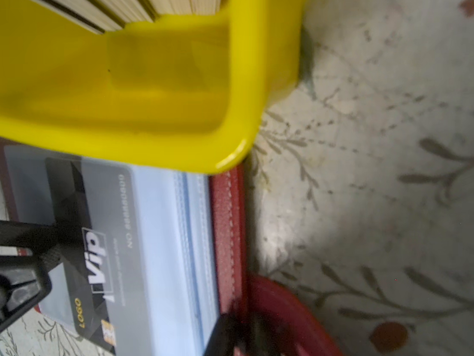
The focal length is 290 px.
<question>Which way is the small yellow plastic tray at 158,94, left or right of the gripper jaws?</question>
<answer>left</answer>
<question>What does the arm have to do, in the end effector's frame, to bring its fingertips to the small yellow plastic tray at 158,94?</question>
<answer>3.1 cm to the left; 6.4 cm up; 3.7 cm forward</answer>
